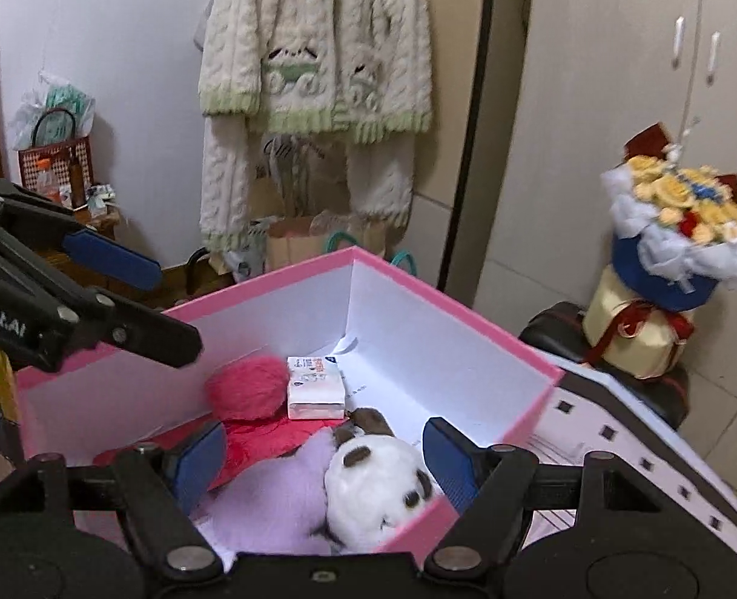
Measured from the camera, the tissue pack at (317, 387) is 34 cm away.
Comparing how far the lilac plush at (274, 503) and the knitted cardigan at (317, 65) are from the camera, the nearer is the lilac plush.
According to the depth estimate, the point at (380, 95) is 106 cm from the camera.
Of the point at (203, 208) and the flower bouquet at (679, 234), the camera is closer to the flower bouquet at (679, 234).
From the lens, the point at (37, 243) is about 18 cm away.
